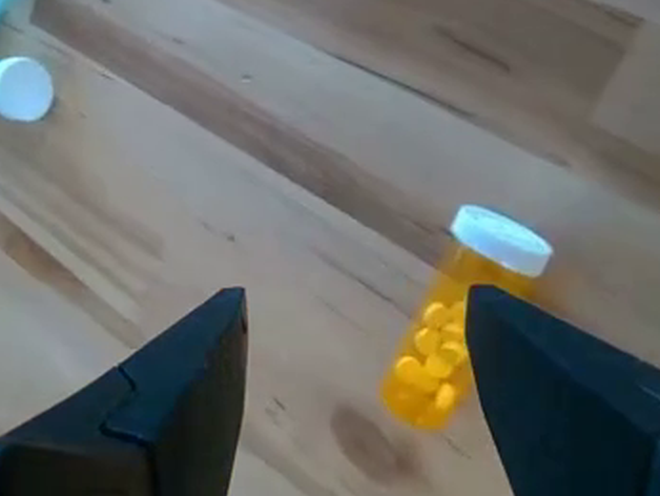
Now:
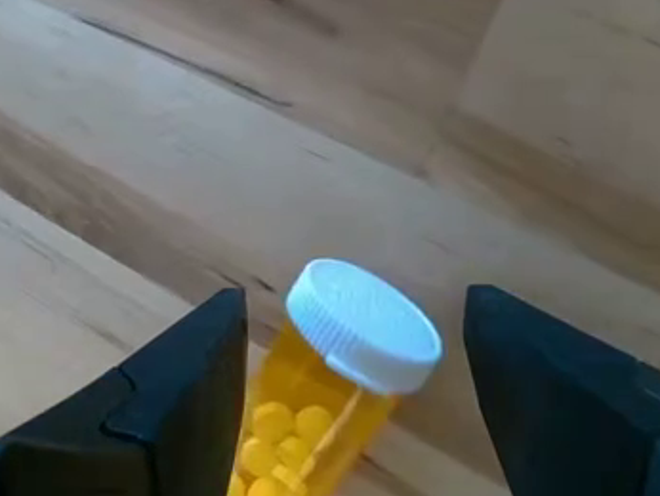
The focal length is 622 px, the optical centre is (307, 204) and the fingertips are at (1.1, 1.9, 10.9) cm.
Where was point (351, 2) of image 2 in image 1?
[520, 52]
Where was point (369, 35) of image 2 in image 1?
[531, 73]
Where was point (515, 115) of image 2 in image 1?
[629, 127]
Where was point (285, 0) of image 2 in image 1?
[474, 48]
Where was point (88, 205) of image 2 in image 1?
[328, 177]
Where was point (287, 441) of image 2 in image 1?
[447, 326]
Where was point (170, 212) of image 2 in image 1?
[386, 184]
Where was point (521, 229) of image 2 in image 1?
[626, 200]
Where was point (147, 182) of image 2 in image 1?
[371, 162]
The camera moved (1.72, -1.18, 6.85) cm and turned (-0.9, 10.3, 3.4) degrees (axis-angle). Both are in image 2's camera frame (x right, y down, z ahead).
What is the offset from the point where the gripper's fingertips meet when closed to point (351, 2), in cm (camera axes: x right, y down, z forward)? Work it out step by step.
Same point in image 1: (520, 52)
Lens distortion: small
Without the rotation = (520, 52) rotated by (0.9, -10.3, -3.4) degrees = (393, 40)
Disparity in x = 393 - 351 = 42 px
Pixels from centre = 393 - 307 = 86 px
Depth = (focal length * move right - pixels from centre * move ahead) / disparity = (622 * 1.72 - 86 * 6.85) / 42 = (1069.84 - 589.1) / 42 = 480.74 / 42 = 11.4 cm
Right of the camera = (x - centre x) * depth / focal length = (351 - 307) * 11.4 / 622 = 0.8 cm
Down from the camera = (y - centre y) * depth / focal length = (2 - 204) * 11.4 / 622 = -3.7 cm
From the fingertips = (right, down, depth) - fingertips = (0.8, -3.7, 11.4) - (1.1, 1.9, 10.9) = (-0.3, -5.6, 0.5) cm
Is that point where the fingertips would close? no
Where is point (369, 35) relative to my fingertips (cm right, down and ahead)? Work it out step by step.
Same point in image 1: (531, 73)
Lens distortion: small, but there's too little parallax to triangulate reliably
Depth by eye ~ 11.2 cm
Right of the camera = (x - centre x) * depth / focal length = (369 - 307) * 11.2 / 622 = 1.1 cm
Down from the camera = (y - centre y) * depth / focal length = (35 - 204) * 11.2 / 622 = -3.0 cm
From the fingertips = (right, down, depth) - fingertips = (1.1, -3.0, 11.2) - (1.1, 1.9, 10.9) = (0.0, -4.9, 0.3) cm
Is that point where the fingertips would close? no
